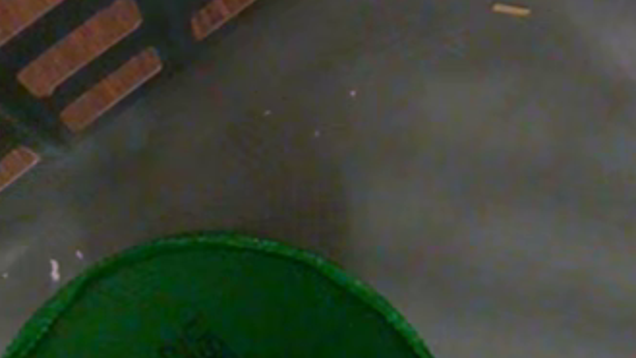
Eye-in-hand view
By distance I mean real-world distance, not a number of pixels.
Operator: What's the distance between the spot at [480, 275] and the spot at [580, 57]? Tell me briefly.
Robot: About 6 centimetres.
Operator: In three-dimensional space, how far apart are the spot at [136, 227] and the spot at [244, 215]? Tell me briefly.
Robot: Estimated: 3 centimetres.
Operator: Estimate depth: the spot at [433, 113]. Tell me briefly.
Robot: The camera is 17 centimetres from the spot at [433, 113].
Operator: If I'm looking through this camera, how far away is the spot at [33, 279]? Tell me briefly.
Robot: The camera is 15 centimetres from the spot at [33, 279].
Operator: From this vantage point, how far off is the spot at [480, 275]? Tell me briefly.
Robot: 17 centimetres, roughly.
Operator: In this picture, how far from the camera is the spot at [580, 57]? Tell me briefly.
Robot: Its depth is about 17 centimetres.
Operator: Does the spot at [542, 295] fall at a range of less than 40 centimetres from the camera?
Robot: Yes
